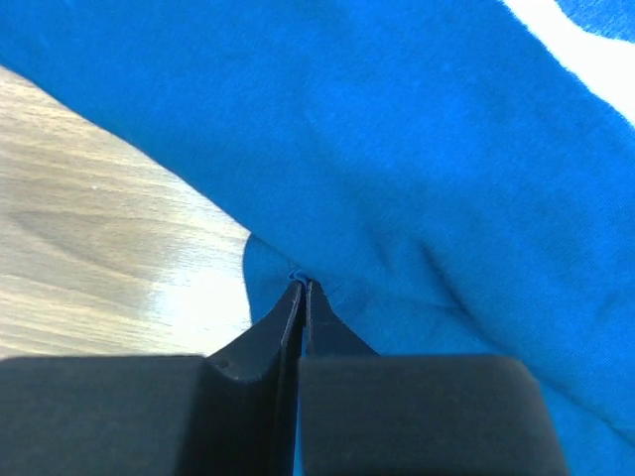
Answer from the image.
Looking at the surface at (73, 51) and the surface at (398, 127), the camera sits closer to the surface at (398, 127).
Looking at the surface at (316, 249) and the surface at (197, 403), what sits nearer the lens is the surface at (197, 403).
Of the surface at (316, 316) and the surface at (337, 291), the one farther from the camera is the surface at (337, 291).
